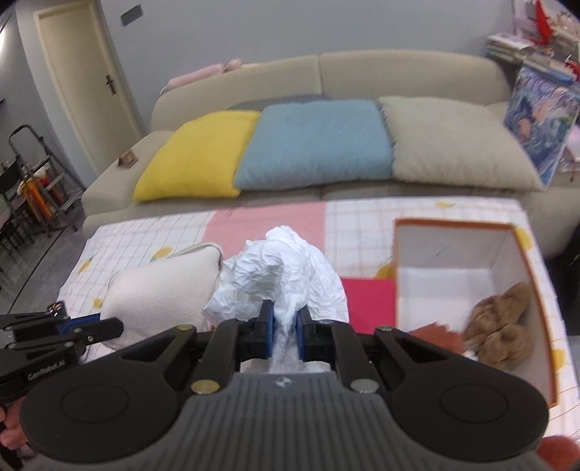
Which of the pink card located at [368, 301] and the crumpled white tissue-like wad located at [282, 276] is at the greater distance from the camera? Answer: the pink card
Would pixel [71, 200] be farther from the viewpoint than the open orange-rimmed box located at [468, 276]? True or false? Answer: true
How far do you reckon pixel [71, 200] is from the open orange-rimmed box located at [468, 276]? Answer: roughly 275.3 cm
What is the Euclidean distance between pixel [291, 74] and the crumpled white tissue-like wad located at [282, 276]? Answer: roughly 127.1 cm
Is the distance from the camera to pixel [422, 100] smaller than the distance from the camera to pixel [347, 212]? True or false? Answer: false
Need the farther of pixel [291, 74] and pixel [415, 205] from the camera. Answer: pixel [291, 74]
What's the z-distance of pixel [253, 238] from the camera? Answer: roughly 60.5 cm
